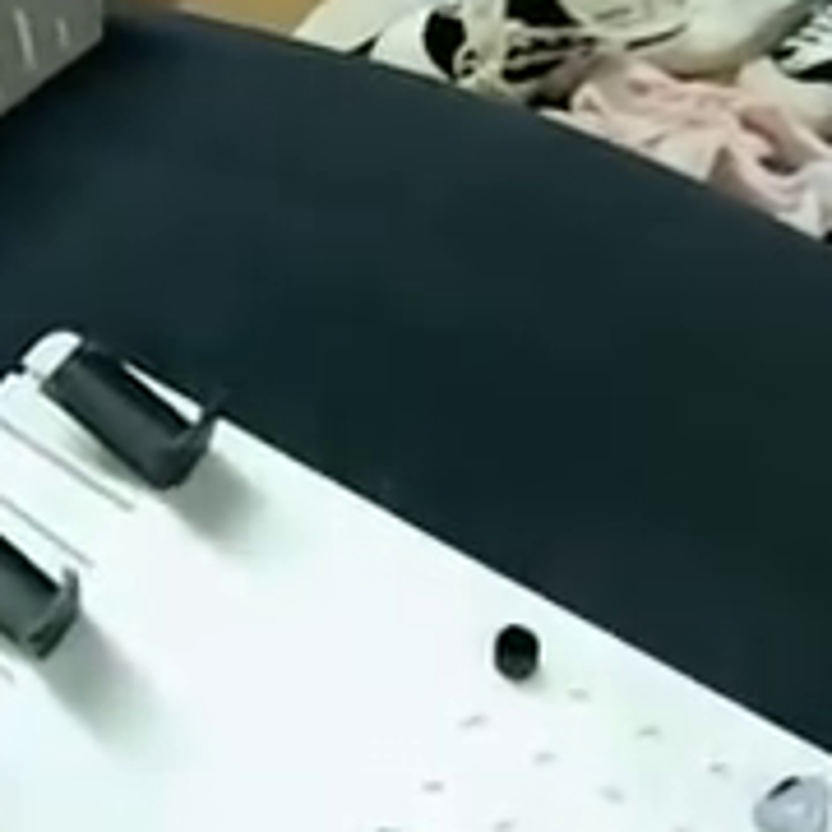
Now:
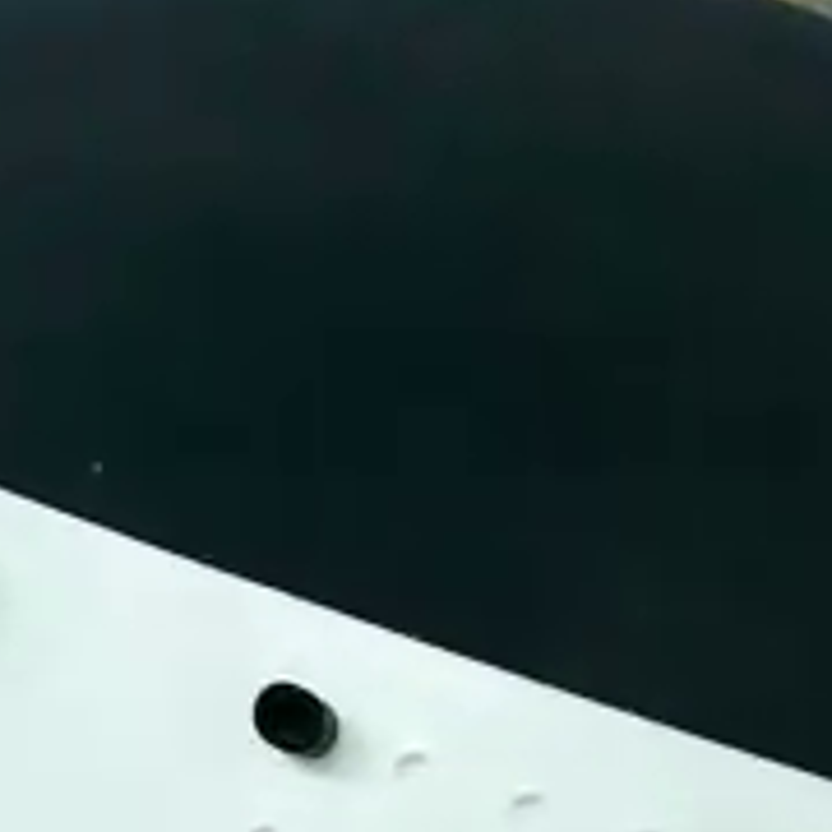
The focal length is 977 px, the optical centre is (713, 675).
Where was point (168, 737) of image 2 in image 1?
[414, 648]
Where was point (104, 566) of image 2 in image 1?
[394, 537]
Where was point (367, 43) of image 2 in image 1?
[593, 243]
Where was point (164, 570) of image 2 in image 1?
[436, 549]
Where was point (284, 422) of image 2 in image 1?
[521, 481]
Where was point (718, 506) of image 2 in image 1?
[787, 586]
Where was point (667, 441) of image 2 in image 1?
[761, 542]
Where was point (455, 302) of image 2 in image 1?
[639, 432]
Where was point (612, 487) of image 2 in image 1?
[723, 563]
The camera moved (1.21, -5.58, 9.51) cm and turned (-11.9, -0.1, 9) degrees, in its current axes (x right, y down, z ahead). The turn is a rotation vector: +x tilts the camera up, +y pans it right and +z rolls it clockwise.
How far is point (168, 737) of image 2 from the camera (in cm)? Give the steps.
Same point in image 1: (414, 648)
Lens distortion: too large to triangulate
Estimated depth ≈ 14.5 cm
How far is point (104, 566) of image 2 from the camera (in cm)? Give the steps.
Same point in image 1: (394, 537)
Lens distortion: too large to triangulate
Estimated depth ≈ 14.8 cm
